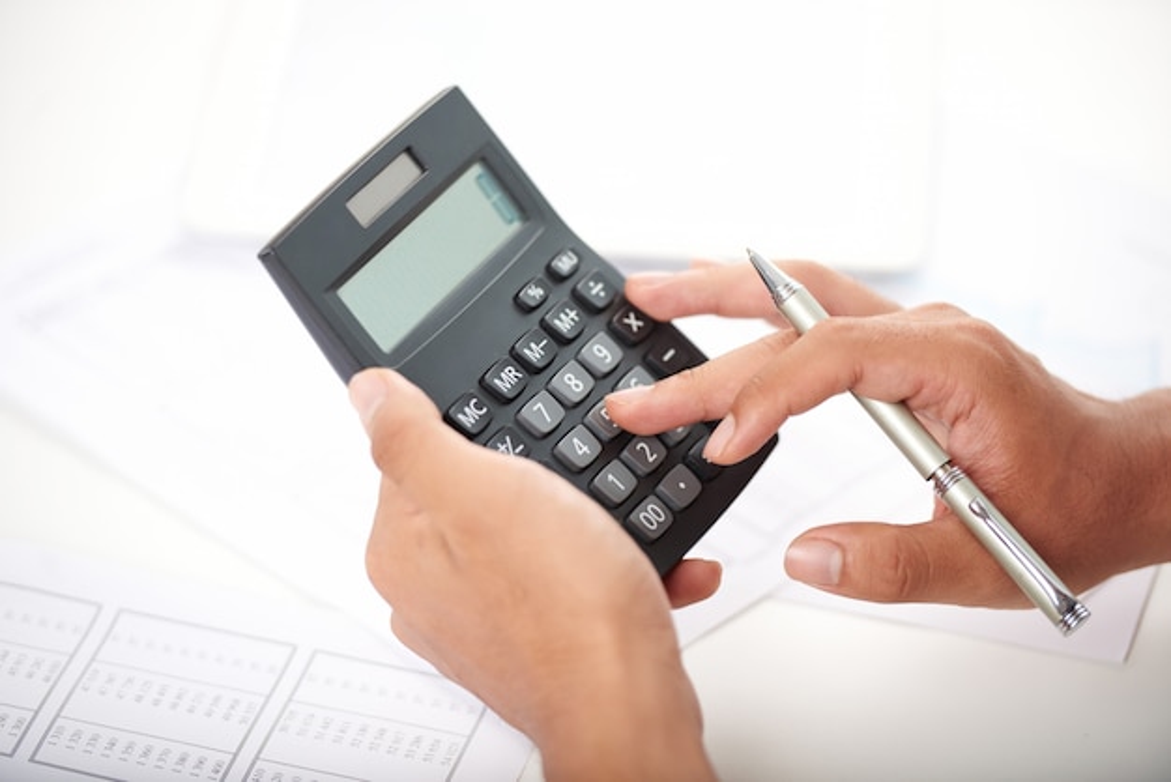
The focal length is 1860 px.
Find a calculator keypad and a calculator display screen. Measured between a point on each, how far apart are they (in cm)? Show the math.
Calculator keypad: pixel (575, 393), depth ≈ 48.1 cm
Calculator display screen: pixel (431, 255), depth ≈ 48.4 cm
Gap across the image ≈ 5.2 cm
Depth gap = 48.4 - 48.1 = 0.3 cm
Distance = √(gap across the image² + depth gap²) = √(5.2² + 0.3²) = 5.2 cm
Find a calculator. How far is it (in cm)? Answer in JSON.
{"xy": [500, 320], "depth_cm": 48.4}
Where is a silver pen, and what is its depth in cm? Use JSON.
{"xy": [939, 470], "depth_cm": 45.0}
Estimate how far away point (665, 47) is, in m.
0.605
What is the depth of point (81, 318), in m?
0.554
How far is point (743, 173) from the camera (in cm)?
57.6
